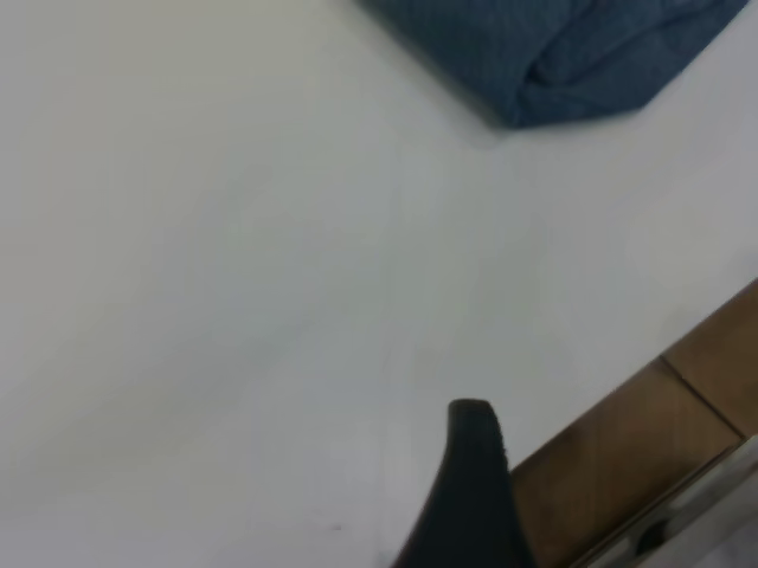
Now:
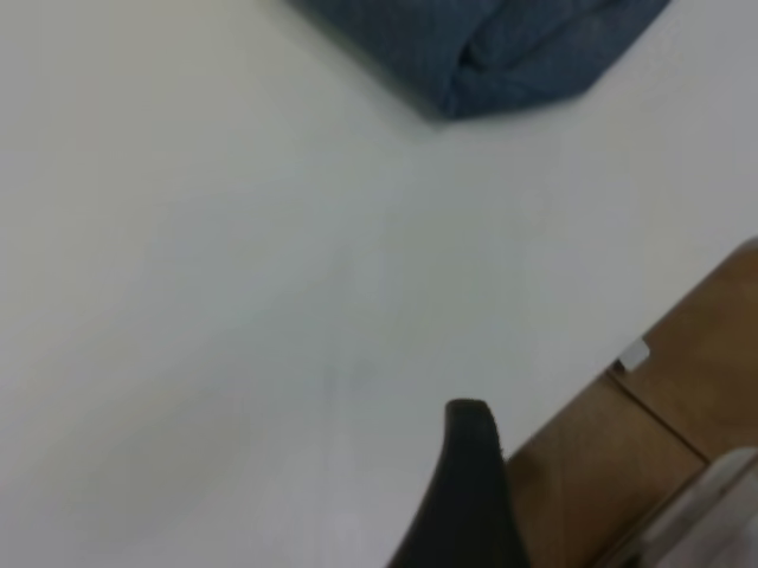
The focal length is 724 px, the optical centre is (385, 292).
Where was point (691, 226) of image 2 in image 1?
[735, 240]
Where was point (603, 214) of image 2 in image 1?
[652, 226]
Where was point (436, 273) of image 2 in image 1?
[492, 277]
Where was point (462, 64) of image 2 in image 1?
[528, 80]
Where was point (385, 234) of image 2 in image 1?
[447, 238]
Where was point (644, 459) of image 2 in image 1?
[680, 432]
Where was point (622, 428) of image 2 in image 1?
[660, 402]
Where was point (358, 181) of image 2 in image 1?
[424, 187]
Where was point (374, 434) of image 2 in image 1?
[431, 421]
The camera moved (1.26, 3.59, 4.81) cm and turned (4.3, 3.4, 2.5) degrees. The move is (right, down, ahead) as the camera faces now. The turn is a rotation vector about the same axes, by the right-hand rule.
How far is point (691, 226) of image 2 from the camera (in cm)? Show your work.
Same point in image 1: (735, 240)
Lens distortion: small
With the camera's turn undone = (735, 240) rotated by (-4.3, -3.4, -2.5) degrees = (681, 281)
Disparity in y = 281 - 226 = 55 px
Pixels from centre = 281 - 292 = -11 px
Depth = (focal length × move down - pixels from centre × move ahead) / disparity = (724 × 3.59 - (-11) × 4.81) / 55 = (2599.16 - (-52.91)) / 55 = 2652.07 / 55 = 48.2 cm
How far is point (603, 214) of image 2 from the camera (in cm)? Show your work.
Same point in image 1: (652, 226)
Lens distortion: small
With the camera's turn undone = (652, 226) rotated by (-4.3, -3.4, -2.5) degrees = (601, 271)
Disparity in y = 271 - 214 = 57 px
Pixels from centre = 271 - 292 = -21 px
Depth = (focal length × move down - pixels from centre × move ahead) / disparity = (724 × 3.59 - (-21) × 4.81) / 57 = (2599.16 - (-101.01)) / 57 = 2700.17 / 57 = 47.4 cm
